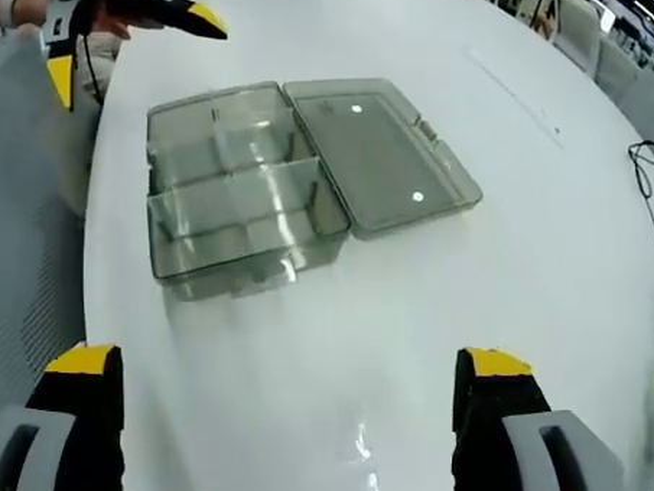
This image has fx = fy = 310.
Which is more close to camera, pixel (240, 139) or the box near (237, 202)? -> The box near (237, 202).
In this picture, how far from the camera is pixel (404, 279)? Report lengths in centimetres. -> 21.1 centimeters.
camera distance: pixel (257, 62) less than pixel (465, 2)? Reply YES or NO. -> YES.
